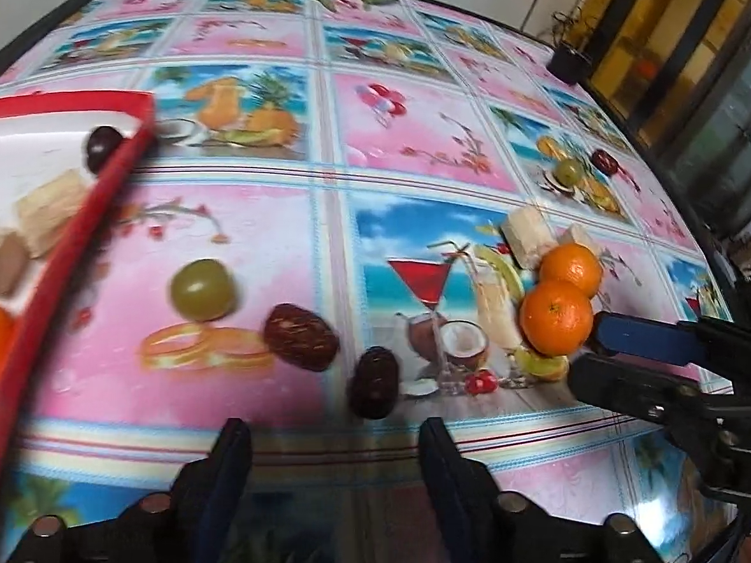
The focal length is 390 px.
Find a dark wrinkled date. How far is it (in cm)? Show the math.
Location: (297, 334)
Edge pixels: (266, 320), (335, 355)
Size in pixels = sqrt((335 - 266)**2 + (355 - 320)**2) = 77 px
Actual size ~ 2.8 cm
Depth = focal length * actual size / size in pixels = 390 * 2.8 / 77 = 14.2 cm
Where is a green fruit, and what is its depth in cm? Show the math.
Location: (202, 291)
Edge pixels: (173, 306), (231, 277)
Size in pixels = sqrt((231 - 173)**2 + (306 - 277)**2) = 65 px
Actual size ~ 2.5 cm
Depth = focal length * actual size / size in pixels = 390 * 2.5 / 65 = 15.0 cm
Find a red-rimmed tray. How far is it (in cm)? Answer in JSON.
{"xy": [39, 133], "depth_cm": 18.7}
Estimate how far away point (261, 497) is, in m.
0.125
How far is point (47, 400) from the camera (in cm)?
12.3
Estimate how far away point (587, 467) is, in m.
0.152
